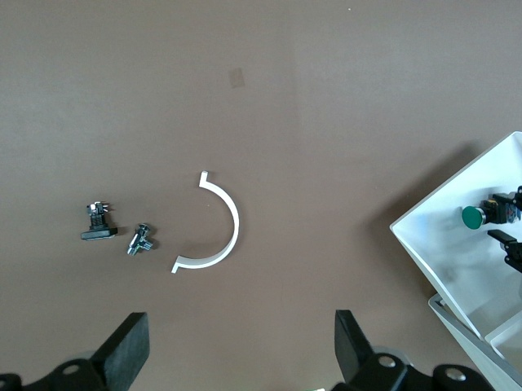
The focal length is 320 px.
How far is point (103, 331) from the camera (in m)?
0.62
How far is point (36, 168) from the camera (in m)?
0.55
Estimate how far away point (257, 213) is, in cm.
58.3
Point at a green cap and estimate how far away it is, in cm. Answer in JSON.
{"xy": [474, 217], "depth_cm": 51.7}
